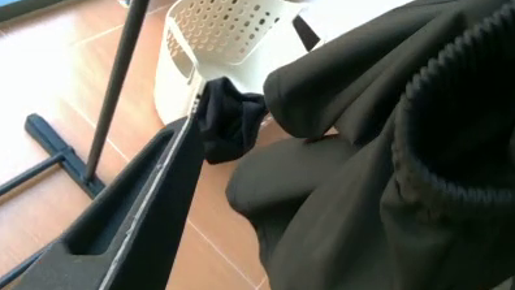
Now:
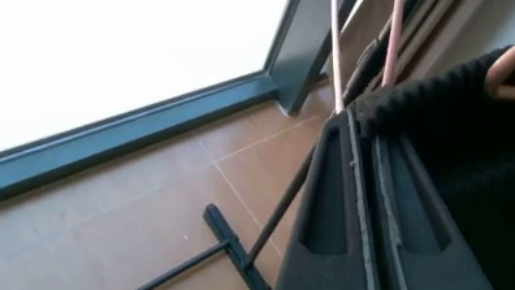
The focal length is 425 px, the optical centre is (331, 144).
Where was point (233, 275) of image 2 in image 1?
[72, 189]
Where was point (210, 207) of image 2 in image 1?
[32, 118]
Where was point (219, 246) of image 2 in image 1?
[50, 160]
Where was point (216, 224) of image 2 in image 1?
[43, 136]
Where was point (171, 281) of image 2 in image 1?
out of view
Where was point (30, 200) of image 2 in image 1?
out of view
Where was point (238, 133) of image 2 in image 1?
[63, 27]
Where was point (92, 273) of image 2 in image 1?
out of view
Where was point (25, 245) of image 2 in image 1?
out of view
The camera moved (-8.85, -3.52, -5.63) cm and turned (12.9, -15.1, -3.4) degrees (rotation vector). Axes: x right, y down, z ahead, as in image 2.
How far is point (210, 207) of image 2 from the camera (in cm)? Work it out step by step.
Match in image 1: (32, 118)
Lens distortion: too large to triangulate
Depth ~ 121.4 cm
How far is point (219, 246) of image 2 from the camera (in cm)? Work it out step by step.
Match in image 1: (50, 160)
Lens distortion: too large to triangulate
Depth ~ 115.6 cm
